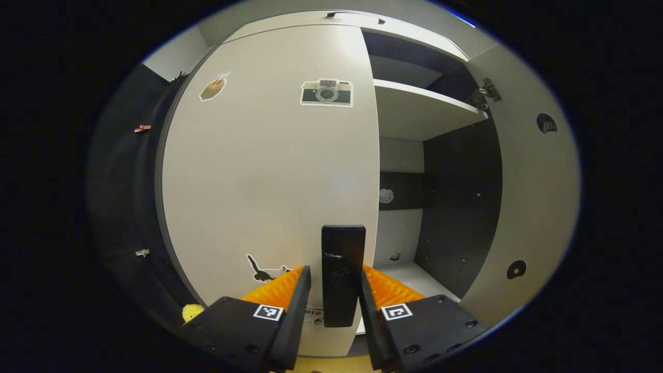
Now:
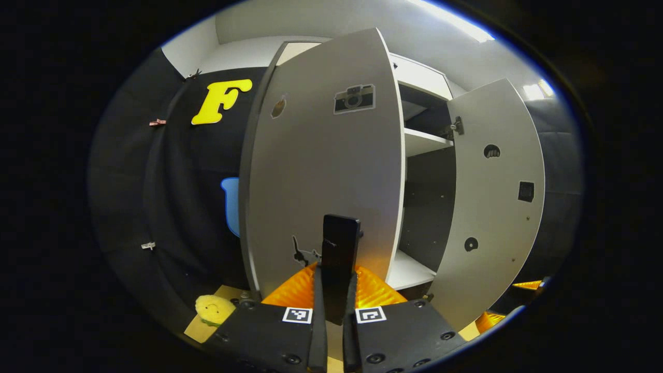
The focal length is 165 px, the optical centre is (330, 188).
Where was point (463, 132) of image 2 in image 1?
[499, 97]
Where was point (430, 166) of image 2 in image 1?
[458, 150]
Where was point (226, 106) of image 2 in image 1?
hidden
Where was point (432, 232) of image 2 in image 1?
[463, 246]
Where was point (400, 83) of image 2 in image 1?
[396, 34]
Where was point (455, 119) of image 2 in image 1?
[482, 82]
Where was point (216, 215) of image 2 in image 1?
hidden
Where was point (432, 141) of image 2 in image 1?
[460, 111]
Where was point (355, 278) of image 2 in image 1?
on the gripper
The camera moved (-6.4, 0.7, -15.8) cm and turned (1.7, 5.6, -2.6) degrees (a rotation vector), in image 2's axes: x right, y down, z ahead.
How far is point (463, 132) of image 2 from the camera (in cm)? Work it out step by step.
Match in image 1: (499, 97)
Lens distortion: too large to triangulate
Estimated depth ≈ 30.3 cm
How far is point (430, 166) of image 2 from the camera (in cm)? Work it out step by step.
Match in image 1: (458, 150)
Lens distortion: too large to triangulate
Estimated depth ≈ 47.4 cm
